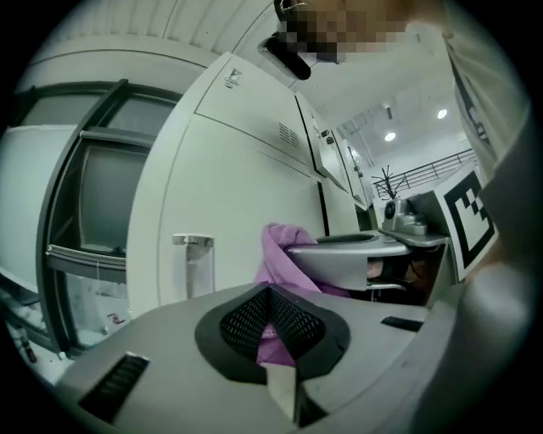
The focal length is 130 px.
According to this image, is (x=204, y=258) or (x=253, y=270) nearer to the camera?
(x=204, y=258)

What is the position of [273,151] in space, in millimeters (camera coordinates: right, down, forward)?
(4, -123, 227)

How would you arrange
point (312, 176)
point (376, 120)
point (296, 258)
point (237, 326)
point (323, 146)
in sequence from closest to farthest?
point (237, 326) < point (296, 258) < point (312, 176) < point (323, 146) < point (376, 120)

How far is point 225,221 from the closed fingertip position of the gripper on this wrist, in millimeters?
84

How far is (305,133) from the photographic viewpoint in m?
0.34

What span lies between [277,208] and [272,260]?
110 mm

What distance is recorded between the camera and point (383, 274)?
67 mm

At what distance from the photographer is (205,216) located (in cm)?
13.0

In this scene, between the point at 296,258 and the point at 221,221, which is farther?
the point at 221,221

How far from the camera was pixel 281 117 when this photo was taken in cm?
28.3

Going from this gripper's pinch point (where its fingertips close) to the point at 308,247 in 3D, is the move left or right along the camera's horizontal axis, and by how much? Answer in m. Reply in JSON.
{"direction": "right", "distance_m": 0.023}

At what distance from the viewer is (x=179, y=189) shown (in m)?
0.12

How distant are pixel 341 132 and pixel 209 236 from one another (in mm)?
5330

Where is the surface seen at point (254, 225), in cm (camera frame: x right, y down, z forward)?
(-2.2, 1.3, 16.7)

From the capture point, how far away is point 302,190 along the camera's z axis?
0.833 ft

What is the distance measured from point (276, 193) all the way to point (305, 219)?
77 mm

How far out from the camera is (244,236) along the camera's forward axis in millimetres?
154

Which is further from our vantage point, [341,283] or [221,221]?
[221,221]

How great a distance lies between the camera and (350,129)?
11.716 feet

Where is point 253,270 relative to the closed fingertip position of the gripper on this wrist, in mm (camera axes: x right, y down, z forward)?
(-31, 14, 40)

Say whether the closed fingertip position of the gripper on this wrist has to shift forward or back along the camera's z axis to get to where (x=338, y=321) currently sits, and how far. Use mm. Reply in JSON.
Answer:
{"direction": "back", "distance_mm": 63}

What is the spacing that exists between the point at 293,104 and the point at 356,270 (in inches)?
20.81

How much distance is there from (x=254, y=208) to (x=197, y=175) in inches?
3.25

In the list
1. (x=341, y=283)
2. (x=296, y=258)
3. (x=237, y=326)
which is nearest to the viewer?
(x=237, y=326)

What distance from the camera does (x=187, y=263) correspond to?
0.355ft

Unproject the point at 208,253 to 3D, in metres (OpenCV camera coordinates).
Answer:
(-0.066, 0.039, 0.123)

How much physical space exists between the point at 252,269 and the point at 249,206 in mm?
82
